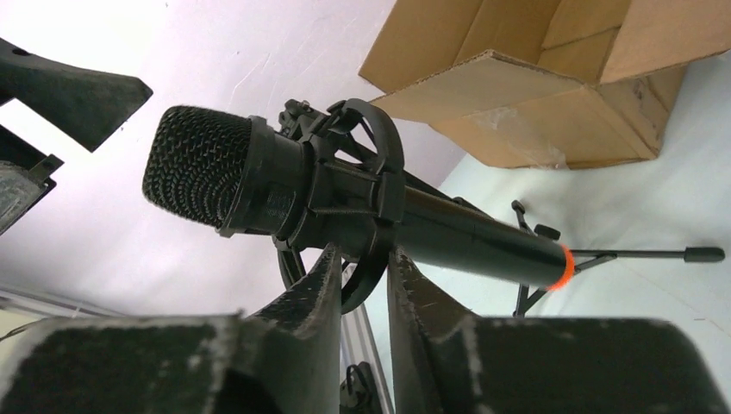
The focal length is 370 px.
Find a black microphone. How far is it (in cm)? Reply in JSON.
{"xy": [254, 181], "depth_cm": 13.1}
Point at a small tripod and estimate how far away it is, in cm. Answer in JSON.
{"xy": [696, 254], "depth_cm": 27.4}
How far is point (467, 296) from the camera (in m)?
0.446
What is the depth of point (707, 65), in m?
0.338
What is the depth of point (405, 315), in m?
0.078
